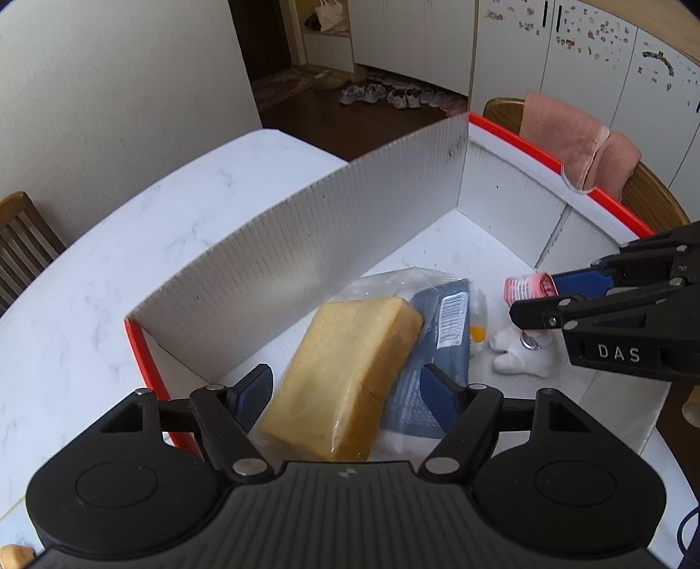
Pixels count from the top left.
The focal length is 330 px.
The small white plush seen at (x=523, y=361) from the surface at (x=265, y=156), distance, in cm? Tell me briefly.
About 37.3 centimeters apart.
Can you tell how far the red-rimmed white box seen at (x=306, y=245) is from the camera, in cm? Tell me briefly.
20.7 centimeters.
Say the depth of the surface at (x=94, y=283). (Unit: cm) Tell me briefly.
It's 30.8 centimeters away.
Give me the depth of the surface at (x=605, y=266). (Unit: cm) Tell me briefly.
The surface at (x=605, y=266) sits about 15.0 centimeters away.
